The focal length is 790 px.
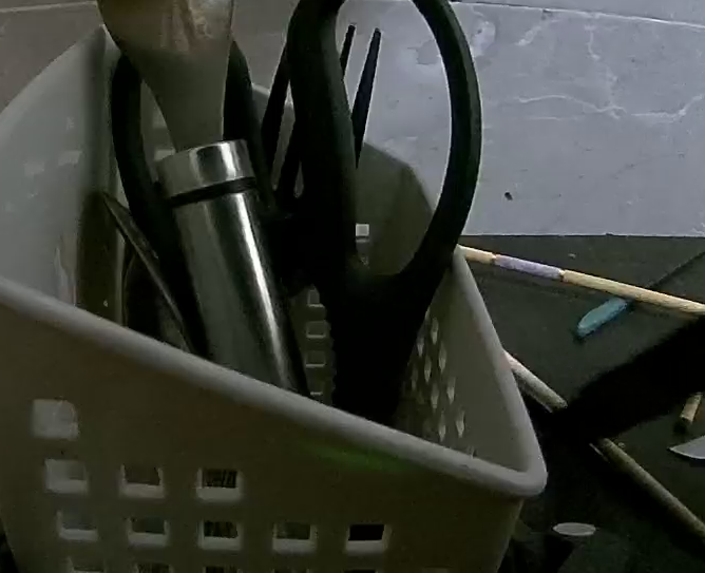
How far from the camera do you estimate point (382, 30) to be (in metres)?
0.41

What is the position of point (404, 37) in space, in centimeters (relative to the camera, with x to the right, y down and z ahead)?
(3.1, -13.6, 41.6)

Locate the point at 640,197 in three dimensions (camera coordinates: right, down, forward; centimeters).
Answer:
(18.8, -5.8, 48.7)

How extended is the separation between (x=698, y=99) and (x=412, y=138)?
0.624ft

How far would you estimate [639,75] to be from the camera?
0.45 metres

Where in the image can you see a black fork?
(367, 89)

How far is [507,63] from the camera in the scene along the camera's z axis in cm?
43.1

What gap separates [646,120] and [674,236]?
8.6 centimetres

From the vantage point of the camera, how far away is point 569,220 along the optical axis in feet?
1.60

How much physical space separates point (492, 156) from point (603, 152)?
7.4 centimetres

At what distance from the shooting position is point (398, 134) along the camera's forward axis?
1.458ft

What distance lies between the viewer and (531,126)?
45.3 cm

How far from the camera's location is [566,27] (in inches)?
16.73

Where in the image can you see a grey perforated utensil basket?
(249, 505)

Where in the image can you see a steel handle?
[226, 251]

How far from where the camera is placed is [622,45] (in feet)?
1.42
